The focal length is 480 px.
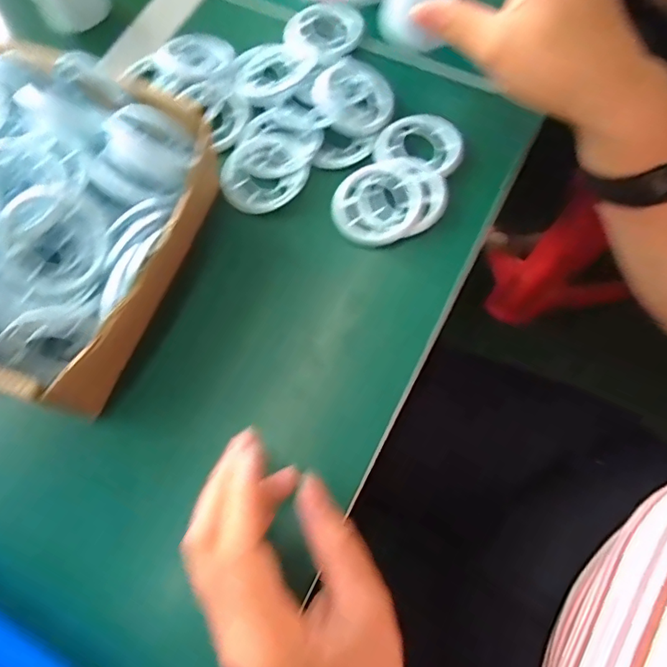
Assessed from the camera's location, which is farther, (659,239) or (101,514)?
(659,239)

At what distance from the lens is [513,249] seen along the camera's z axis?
3.223ft

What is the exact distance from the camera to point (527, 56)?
27.5 cm

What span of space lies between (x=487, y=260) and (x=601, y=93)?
0.761 m

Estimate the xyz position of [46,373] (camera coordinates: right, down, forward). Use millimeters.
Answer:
(-167, 23, 261)

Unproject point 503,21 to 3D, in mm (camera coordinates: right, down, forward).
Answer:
(89, -170, 271)

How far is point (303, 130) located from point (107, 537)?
0.303 metres

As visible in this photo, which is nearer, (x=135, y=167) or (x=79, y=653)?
(x=79, y=653)

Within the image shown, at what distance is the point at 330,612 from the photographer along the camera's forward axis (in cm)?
21.1

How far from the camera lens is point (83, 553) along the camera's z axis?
0.871 feet

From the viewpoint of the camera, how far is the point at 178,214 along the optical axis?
0.268 m

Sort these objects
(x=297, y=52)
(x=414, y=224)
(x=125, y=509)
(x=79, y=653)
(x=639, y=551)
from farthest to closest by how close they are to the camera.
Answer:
(x=297, y=52), (x=414, y=224), (x=125, y=509), (x=639, y=551), (x=79, y=653)

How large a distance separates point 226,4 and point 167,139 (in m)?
0.219

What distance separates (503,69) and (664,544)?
0.260 m

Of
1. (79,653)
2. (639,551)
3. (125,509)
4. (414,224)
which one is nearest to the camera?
(79,653)

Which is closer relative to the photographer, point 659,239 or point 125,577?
point 125,577

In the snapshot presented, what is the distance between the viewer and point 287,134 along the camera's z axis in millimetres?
349

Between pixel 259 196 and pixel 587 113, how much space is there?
201mm

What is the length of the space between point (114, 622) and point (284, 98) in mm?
355

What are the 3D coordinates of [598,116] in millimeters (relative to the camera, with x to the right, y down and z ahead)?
(145, -122, 287)

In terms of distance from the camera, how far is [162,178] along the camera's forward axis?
281 mm

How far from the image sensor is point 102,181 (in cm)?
26.7

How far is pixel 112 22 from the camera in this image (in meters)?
0.417
